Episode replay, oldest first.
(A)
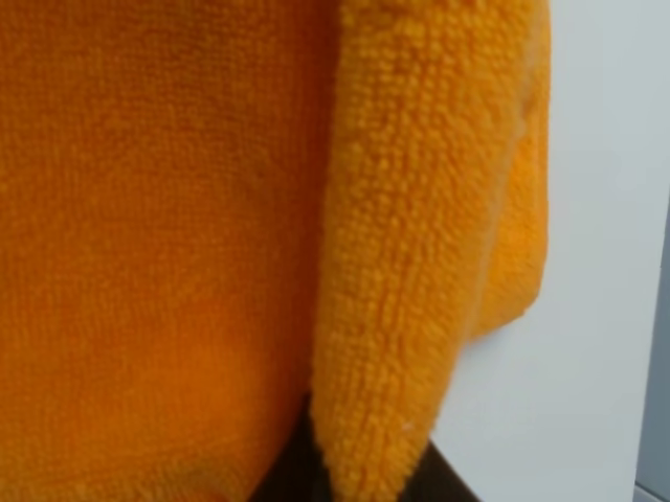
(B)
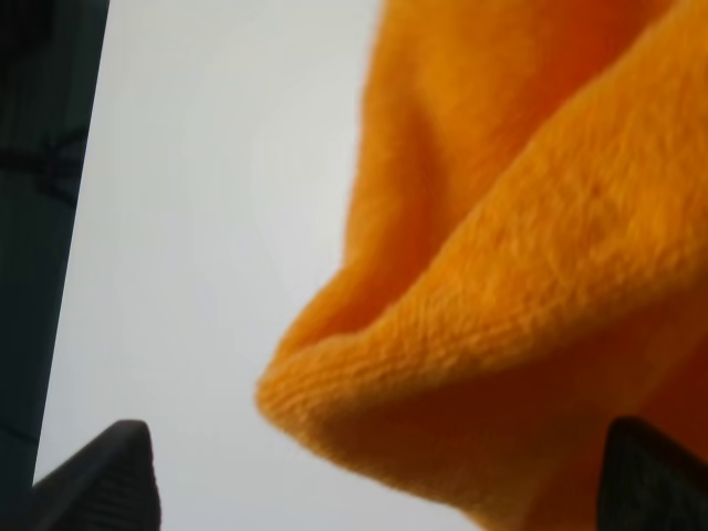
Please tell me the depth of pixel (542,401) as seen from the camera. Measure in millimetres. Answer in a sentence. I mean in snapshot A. It's 252 mm away.
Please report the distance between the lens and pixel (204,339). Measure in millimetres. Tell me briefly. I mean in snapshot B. Roughly 393 mm from the viewpoint.
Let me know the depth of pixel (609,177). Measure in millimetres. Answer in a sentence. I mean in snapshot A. I'd say 231 mm.
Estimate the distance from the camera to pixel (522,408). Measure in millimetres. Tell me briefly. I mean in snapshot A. Close to 245 mm.
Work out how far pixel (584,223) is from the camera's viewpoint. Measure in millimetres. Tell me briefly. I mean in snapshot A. Depth: 231 mm.
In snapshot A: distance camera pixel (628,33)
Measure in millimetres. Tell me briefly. About 212 mm.
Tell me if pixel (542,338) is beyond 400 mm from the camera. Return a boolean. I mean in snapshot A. False
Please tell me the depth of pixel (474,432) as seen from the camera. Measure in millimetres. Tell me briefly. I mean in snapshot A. Approximately 232 mm.
